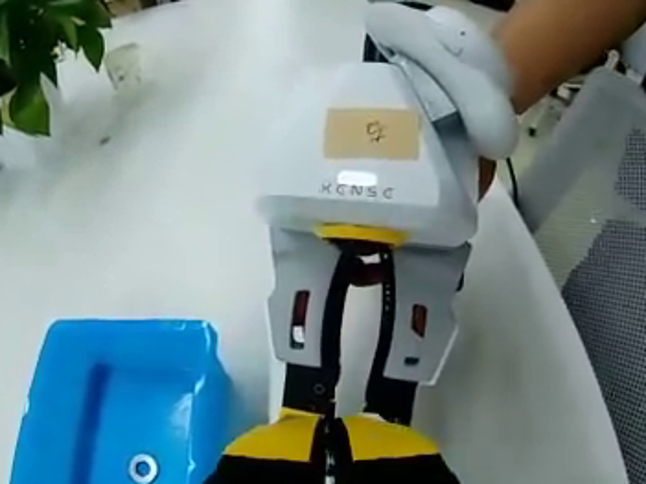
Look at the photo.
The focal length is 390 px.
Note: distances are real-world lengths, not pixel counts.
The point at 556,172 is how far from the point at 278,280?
About 283 mm
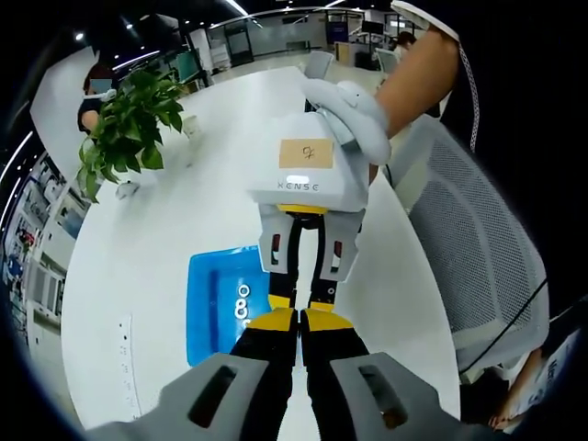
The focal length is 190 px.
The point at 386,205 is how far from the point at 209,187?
About 388 mm
